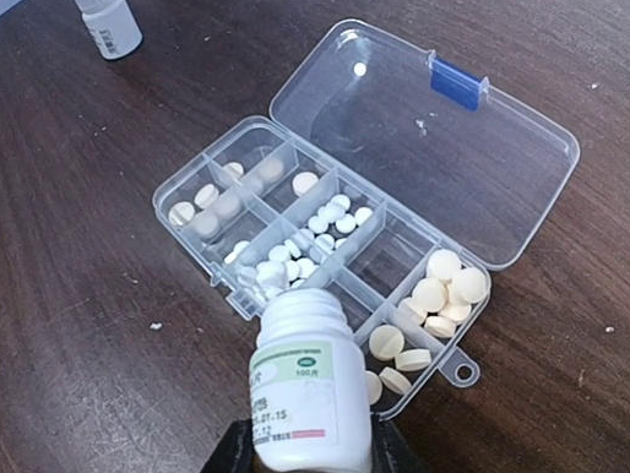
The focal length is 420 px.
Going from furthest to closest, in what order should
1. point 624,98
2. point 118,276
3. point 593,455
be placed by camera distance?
point 624,98, point 118,276, point 593,455

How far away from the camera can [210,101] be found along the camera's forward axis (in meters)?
0.219

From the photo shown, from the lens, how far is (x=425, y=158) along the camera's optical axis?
18.4 centimetres

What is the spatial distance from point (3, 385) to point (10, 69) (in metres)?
0.292

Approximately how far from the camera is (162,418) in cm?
13.8

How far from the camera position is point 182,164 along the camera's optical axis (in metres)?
0.198

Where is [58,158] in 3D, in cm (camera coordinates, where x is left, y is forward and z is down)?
(15.3, 21.2, -4.5)

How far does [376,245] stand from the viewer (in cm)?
15.8

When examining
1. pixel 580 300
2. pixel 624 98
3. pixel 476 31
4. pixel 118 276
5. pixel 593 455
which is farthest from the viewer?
pixel 476 31

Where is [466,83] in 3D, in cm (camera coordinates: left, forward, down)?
(-6.5, 16.2, -6.5)

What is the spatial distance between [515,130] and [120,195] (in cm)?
20.1

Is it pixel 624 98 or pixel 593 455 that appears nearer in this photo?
pixel 593 455

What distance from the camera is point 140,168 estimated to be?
0.199 metres

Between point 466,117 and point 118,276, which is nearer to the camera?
point 118,276

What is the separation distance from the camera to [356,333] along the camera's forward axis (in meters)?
0.138

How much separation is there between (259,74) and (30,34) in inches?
11.42

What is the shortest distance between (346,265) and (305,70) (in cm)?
11.3

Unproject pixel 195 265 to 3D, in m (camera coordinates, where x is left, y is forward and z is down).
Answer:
(0.050, 0.169, 0.012)

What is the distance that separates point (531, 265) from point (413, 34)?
0.529 feet

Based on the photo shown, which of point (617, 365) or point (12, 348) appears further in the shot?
point (12, 348)

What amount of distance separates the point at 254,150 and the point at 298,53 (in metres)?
0.082

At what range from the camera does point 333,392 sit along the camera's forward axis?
84mm

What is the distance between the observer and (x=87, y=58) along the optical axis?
0.872 ft
